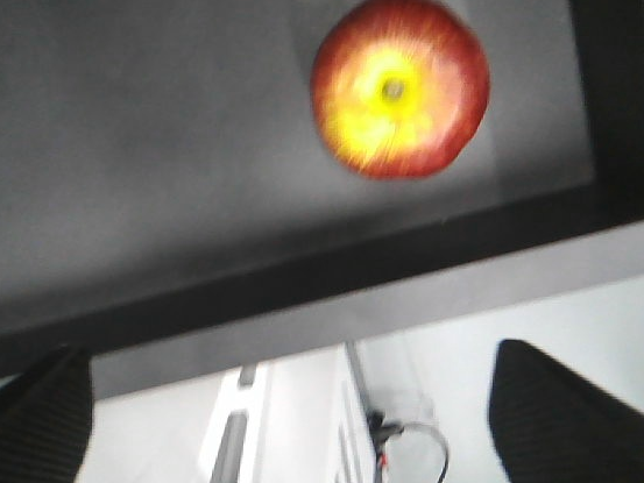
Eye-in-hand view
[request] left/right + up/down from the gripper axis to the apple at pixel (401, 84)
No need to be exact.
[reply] Go 4 centimeters to the right and 5 centimeters up.
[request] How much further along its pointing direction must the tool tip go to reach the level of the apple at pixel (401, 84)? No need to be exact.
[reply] 12 centimeters in the pointing direction.
